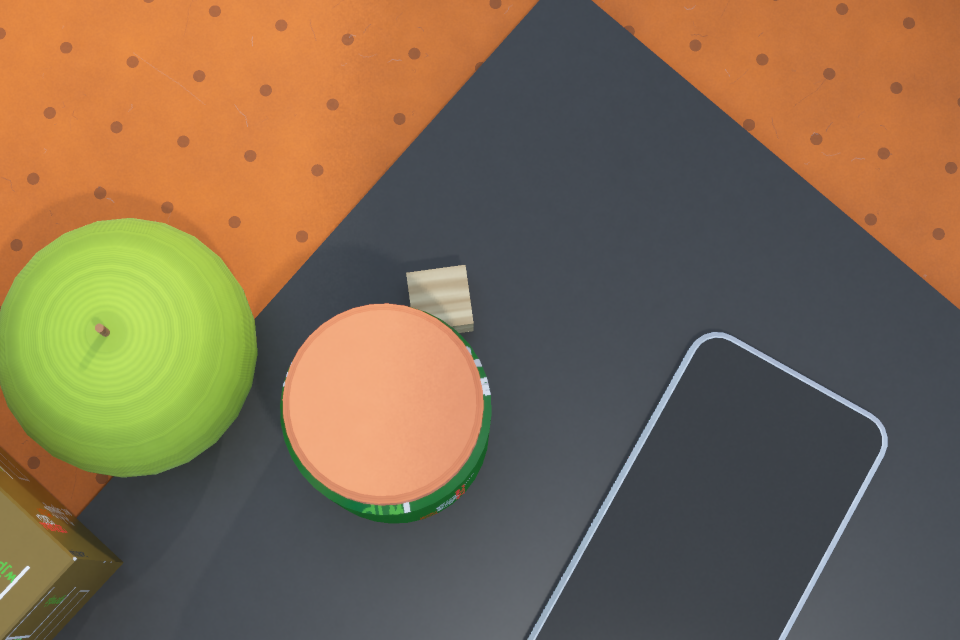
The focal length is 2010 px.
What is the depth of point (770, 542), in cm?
63.9
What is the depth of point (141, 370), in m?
0.582
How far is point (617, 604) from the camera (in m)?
0.636
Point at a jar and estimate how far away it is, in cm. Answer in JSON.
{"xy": [387, 412], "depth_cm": 55.2}
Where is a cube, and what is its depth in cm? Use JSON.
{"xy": [443, 295], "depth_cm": 63.8}
